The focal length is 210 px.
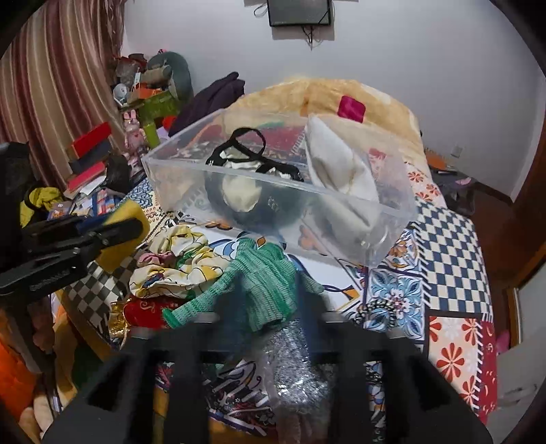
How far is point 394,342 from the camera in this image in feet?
0.20

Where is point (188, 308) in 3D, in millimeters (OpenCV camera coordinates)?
(-47, 49, 113)

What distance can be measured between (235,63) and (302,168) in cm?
151.5

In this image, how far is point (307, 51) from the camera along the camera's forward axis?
1.03 metres

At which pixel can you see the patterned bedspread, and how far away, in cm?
[443, 239], 19.9 cm

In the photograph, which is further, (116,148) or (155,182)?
(116,148)

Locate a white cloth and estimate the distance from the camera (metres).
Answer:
[337,174], 0.180 metres

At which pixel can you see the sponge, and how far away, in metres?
(133,211), 0.156 metres

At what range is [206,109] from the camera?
72.8cm

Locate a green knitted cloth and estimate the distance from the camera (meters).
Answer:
[259, 277], 0.135 meters

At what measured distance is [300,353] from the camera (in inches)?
4.15

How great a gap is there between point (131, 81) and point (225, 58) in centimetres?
90.4

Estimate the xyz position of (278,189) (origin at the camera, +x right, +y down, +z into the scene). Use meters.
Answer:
(0.008, -0.027, 0.154)

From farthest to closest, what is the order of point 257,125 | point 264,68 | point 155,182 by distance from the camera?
point 264,68 > point 257,125 > point 155,182

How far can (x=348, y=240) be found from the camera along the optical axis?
166mm

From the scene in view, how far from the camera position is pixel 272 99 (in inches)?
25.16

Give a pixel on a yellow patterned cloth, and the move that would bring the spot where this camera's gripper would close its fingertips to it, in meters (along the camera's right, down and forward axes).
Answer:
(174,259), offset (-0.078, -0.009, 0.034)

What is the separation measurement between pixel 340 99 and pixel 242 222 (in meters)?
0.59

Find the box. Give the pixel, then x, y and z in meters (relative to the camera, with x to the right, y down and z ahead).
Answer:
[178,184], at (-0.089, -0.042, 0.196)

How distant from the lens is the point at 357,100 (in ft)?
1.79

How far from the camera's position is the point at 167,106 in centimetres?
135.2

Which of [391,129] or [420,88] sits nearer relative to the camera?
[391,129]

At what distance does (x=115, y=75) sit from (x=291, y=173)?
224.6 centimetres
